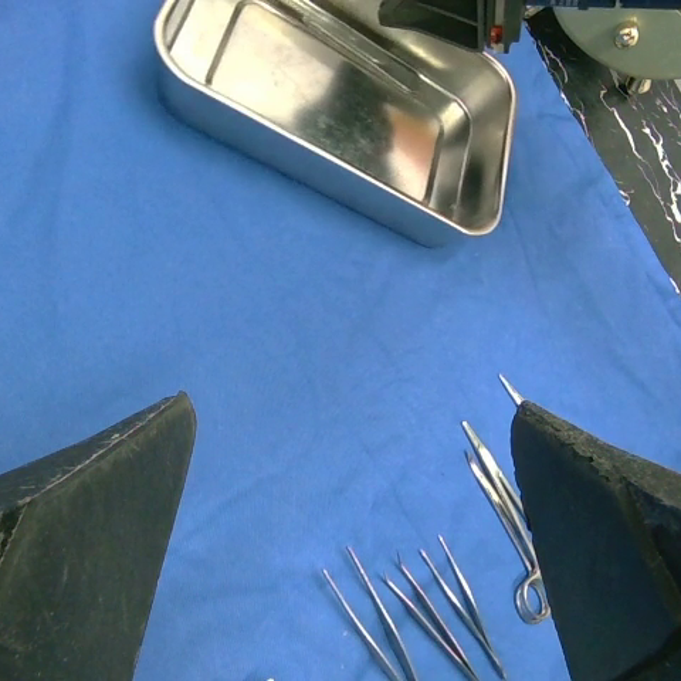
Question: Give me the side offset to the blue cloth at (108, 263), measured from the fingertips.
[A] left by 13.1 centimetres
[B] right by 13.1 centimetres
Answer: A

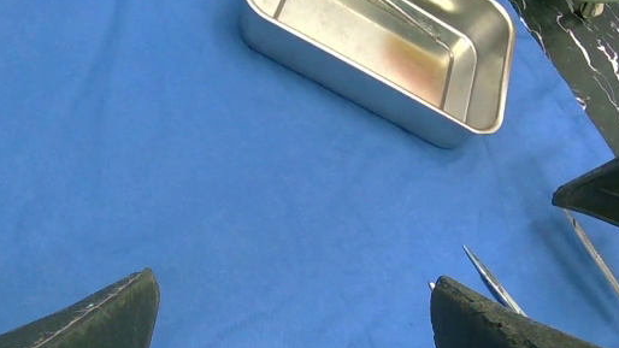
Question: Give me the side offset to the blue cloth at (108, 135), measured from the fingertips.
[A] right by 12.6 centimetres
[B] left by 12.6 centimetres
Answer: B

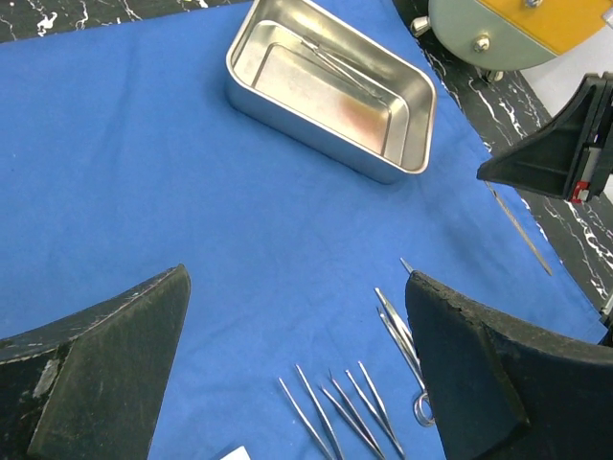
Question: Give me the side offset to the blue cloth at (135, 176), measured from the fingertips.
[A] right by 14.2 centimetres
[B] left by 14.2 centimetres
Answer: B

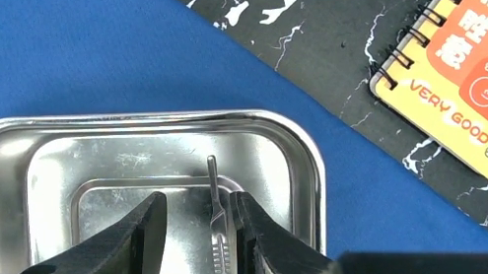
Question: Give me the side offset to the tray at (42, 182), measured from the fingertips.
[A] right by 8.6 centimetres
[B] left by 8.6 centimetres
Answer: B

